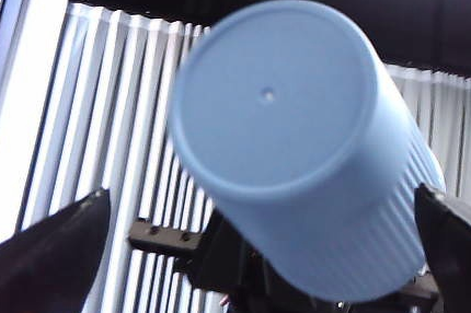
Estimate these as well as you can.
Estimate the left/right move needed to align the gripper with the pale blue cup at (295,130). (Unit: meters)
Right 0.010 metres.

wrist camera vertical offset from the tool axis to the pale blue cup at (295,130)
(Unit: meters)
Up 0.011 metres.

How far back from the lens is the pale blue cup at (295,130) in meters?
0.149 metres.

